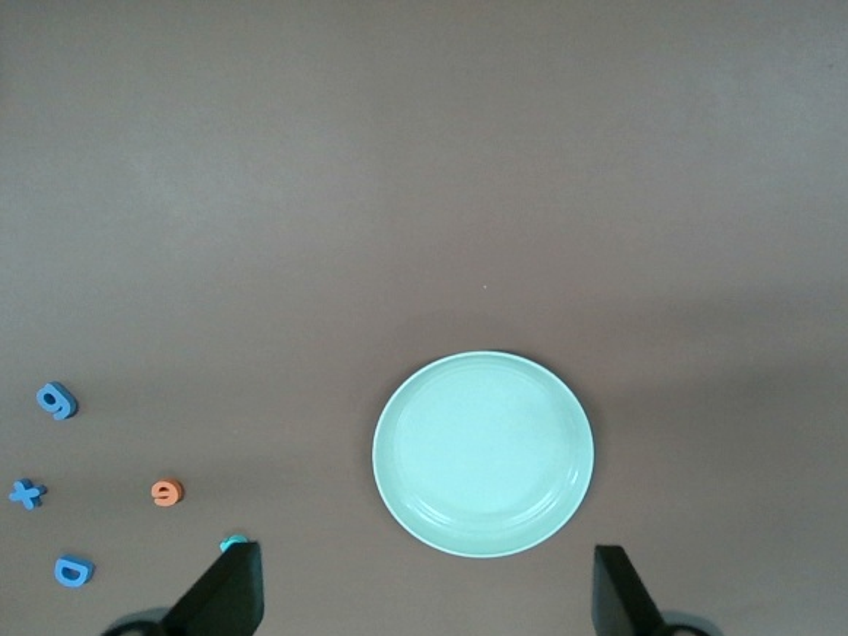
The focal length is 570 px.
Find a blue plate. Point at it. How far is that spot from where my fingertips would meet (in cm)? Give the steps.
Where the fingertips would meet: pixel (433, 557), depth ≈ 16.4 cm
Blue plate: pixel (485, 438), depth ≈ 52.4 cm
Forward = object depth - fingertip depth = 52.4 - 16.4 = 36.0 cm
Right of the fingertips ≈ 2.4 cm
Down from the fingertips ≈ 2.0 cm
Distance = √(forward² + right² + down²) = √(36.0² + 2.4² + 2.0²) = 36.1 cm
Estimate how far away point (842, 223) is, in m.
0.48
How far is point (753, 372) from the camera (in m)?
0.51
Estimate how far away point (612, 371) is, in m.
0.51
